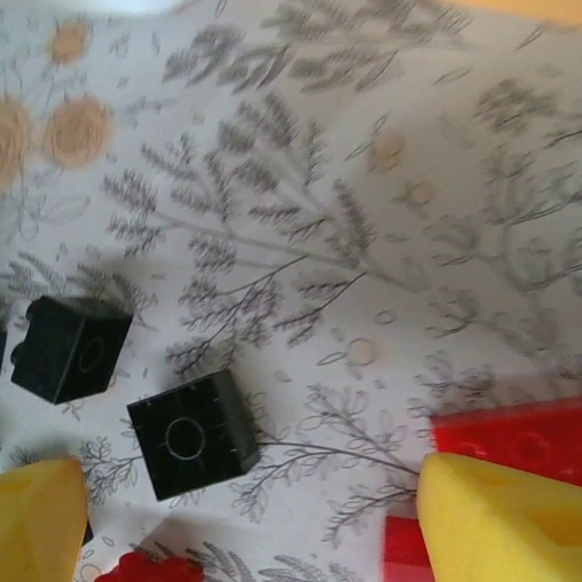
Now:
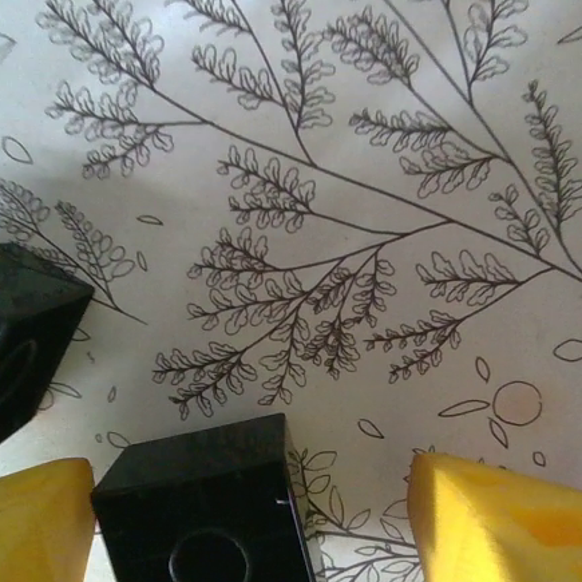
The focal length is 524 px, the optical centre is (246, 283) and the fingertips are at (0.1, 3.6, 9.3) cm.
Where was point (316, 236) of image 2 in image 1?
[239, 273]
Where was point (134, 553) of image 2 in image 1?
[148, 435]
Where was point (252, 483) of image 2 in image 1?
[201, 392]
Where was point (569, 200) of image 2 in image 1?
[367, 235]
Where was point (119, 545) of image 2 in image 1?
[141, 432]
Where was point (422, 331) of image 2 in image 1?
[301, 317]
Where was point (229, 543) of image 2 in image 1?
[193, 425]
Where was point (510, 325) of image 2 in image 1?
[348, 308]
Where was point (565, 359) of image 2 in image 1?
[382, 323]
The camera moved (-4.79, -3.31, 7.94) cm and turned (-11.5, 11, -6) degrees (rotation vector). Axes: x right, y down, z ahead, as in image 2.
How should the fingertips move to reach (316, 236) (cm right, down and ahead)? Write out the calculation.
In image 1: (239, 273)
Lens distortion: small
Corrected for the turn = (239, 273) rotated by (11.5, -11, 6) degrees = (142, 158)
Parallax in x = 142 - 316 = -174 px
Pixels from centre = 142 - 246 = -104 px
Depth = (focal length * move right - pixels from centre * move ahead) / parallax = (524 * (-4.79) - (-104) * 7.94) / (-174) = (-2509.96 - (-825.76)) / (-174) = -1684.2 / (-174) = 9.7 cm
Right of the camera = (x - centre x) * depth / focal length = (316 - 246) * 9.7 / 524 = 1.3 cm
Down from the camera = (y - centre y) * depth / focal length = (236 - 283) * 9.7 / 524 = -0.9 cm
Offset = (right, down, depth) - fingertips = (1.3, -0.9, 9.7) - (0.1, 3.6, 9.3) = (1.2, -4.5, 0.4) cm
Would closing now pinch that exact spot? no
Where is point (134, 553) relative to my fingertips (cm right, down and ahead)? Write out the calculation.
In image 1: (148, 435)
Lens distortion: small
Corrected for the turn = (148, 435) rotated by (11.5, -11, 6) degrees = (34, 315)
Parallax in y = 315 - 553 = -238 px
Pixels from centre = 315 - 283 = 32 px
Depth = (focal length * move down - pixels from centre * move ahead) / parallax = (524 * (-3.31) - 32 * 7.94) / (-238) = (-1734.44 - 254.08) / (-238) = -1988.52 / (-238) = 8.4 cm
Right of the camera = (x - centre x) * depth / focal length = (134 - 246) * 8.4 / 524 = -1.8 cm
Down from the camera = (y - centre y) * depth / focal length = (553 - 283) * 8.4 / 524 = 4.3 cm
Offset = (right, down, depth) - fingertips = (-1.8, 4.3, 8.4) - (0.1, 3.6, 9.3) = (-1.9, 0.7, -0.9) cm
Would closing now pinch that exact spot? yes
